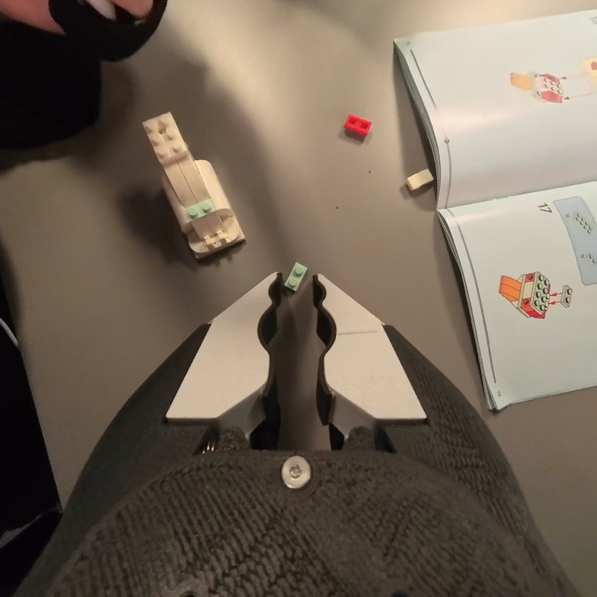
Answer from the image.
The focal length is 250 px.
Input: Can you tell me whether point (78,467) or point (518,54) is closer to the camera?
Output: point (78,467)
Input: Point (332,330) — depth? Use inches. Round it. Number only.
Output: 4
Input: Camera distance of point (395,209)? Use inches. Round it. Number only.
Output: 6
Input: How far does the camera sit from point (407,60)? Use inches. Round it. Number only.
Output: 7
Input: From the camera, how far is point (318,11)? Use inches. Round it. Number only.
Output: 7
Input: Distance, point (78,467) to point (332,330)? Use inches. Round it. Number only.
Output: 7
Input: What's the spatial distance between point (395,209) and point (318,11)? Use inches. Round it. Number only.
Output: 6
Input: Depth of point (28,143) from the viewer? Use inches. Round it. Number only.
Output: 6
